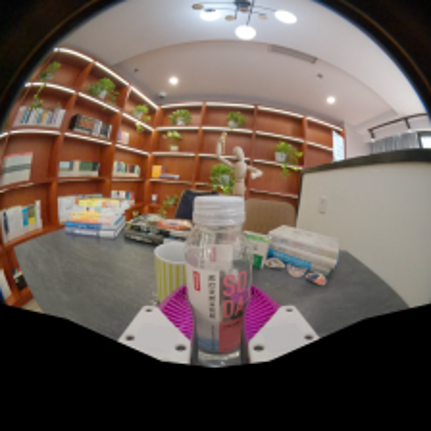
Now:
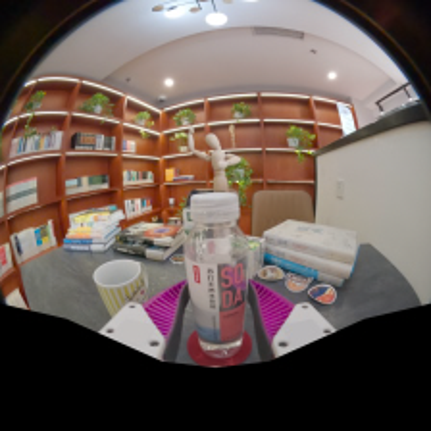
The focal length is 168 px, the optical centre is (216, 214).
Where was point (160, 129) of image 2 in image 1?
[154, 125]
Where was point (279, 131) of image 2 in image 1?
[269, 145]
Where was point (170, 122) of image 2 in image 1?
[165, 119]
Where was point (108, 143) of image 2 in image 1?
[105, 130]
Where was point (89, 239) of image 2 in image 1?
[97, 224]
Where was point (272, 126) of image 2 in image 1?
[263, 138]
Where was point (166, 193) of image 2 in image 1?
[150, 189]
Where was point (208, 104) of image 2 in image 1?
[206, 109]
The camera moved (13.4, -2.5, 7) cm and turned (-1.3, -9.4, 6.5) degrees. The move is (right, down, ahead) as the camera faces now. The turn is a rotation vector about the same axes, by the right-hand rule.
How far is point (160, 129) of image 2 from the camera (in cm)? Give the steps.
Match in image 1: (154, 125)
Lens distortion: too large to triangulate
Estimated depth ≈ 236.9 cm
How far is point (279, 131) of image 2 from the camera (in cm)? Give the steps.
Match in image 1: (269, 145)
Lens distortion: too large to triangulate
Estimated depth ≈ 206.9 cm
